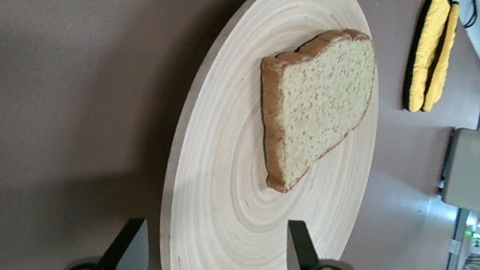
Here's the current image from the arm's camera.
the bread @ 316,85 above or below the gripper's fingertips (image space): above
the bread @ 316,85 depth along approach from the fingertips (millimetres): 148
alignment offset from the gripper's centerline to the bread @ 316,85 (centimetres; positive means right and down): (+7.3, -7.1)
